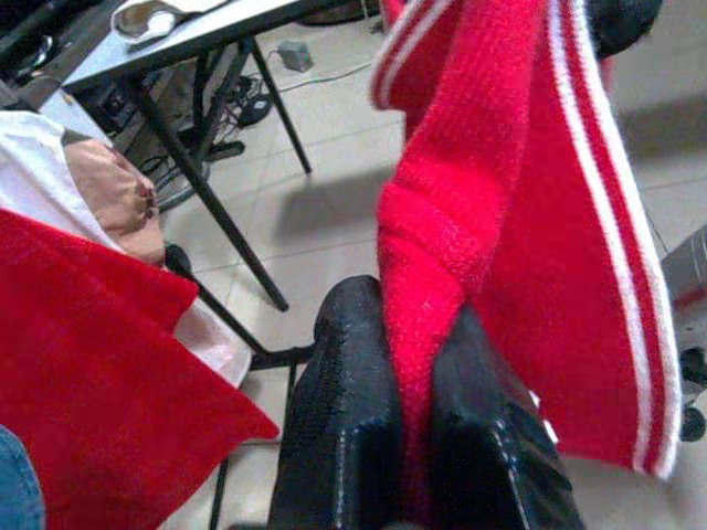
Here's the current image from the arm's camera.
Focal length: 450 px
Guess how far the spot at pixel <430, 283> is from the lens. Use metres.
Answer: It's 0.070 metres away.
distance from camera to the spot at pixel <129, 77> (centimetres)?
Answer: Estimated at 71.0 centimetres.
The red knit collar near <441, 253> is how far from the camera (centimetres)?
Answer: It's 7.2 centimetres away.
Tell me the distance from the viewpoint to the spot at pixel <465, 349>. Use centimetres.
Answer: The depth is 6.4 centimetres.
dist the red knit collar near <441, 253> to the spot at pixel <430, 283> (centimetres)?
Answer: I get 0.6 centimetres.
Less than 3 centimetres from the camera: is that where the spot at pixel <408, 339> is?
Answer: no
